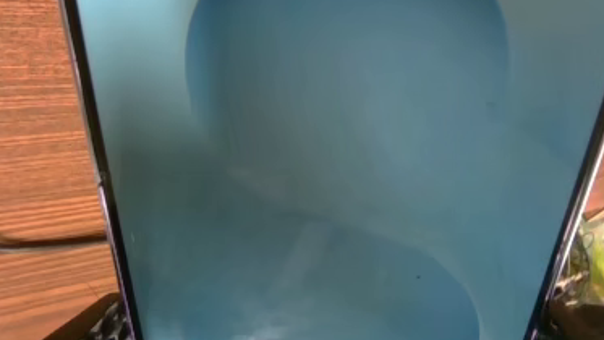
Query: Compare the depth of the spot at (429, 91) and the spot at (18, 316). Which is farther?
Result: spot at (18, 316)
Query: Has the spot at (373, 183) got more than 0.2m of space between it and the camera?
Result: no
Query: Using depth, how far is the spot at (468, 232) from the spot at (436, 59), in m?
Result: 0.028
